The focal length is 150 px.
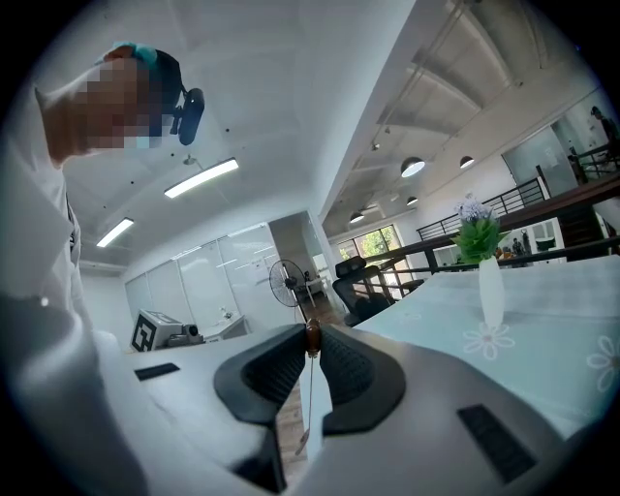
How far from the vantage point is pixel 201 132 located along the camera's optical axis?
1625 mm

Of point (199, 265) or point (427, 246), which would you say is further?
point (199, 265)

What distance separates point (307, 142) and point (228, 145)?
1.447 meters

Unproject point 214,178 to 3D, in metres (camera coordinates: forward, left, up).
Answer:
(2.476, 1.993, 1.452)

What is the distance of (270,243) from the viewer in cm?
282.6

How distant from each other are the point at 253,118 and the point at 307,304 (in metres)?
4.975

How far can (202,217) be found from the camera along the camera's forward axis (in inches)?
107.49

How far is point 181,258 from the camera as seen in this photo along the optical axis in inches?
100.01

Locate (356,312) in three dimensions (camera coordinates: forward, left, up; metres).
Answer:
(1.260, -0.412, -0.580)

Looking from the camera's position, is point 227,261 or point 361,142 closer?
point 361,142

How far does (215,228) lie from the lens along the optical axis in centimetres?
272.5

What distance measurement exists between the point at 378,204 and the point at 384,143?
238.9 centimetres

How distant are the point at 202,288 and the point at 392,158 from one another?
19.966 feet

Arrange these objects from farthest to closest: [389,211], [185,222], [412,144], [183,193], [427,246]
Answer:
[389,211]
[412,144]
[185,222]
[183,193]
[427,246]

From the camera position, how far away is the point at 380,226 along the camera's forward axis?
5198 mm

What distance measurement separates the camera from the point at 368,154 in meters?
3.375

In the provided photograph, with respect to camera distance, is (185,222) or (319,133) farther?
(185,222)

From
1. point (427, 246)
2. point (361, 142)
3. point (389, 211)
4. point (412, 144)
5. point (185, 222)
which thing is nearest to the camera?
point (427, 246)

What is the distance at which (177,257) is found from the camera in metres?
2.525

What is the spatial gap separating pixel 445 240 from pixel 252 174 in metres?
3.491

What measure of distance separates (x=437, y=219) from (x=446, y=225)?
16.26 inches

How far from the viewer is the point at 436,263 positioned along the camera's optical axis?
0.927 meters

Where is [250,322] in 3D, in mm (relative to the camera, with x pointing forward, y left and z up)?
(2506, 1187, -1385)
